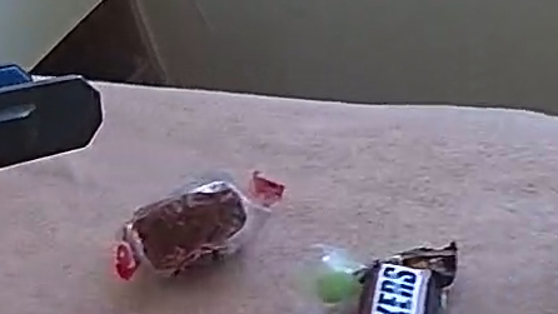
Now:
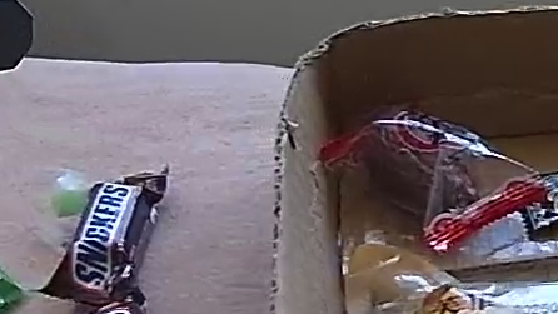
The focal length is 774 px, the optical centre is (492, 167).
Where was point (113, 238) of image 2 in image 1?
out of view
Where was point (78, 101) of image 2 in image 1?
[315, 152]
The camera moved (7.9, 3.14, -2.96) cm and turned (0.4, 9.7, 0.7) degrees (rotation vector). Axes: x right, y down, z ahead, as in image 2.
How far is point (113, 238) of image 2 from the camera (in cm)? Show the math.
Match in image 1: out of view, so can't triangulate
Depth ≈ 27.3 cm
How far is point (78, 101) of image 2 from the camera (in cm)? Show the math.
Match in image 1: (315, 152)
Lens distortion: too large to triangulate
Depth ≈ 37.0 cm
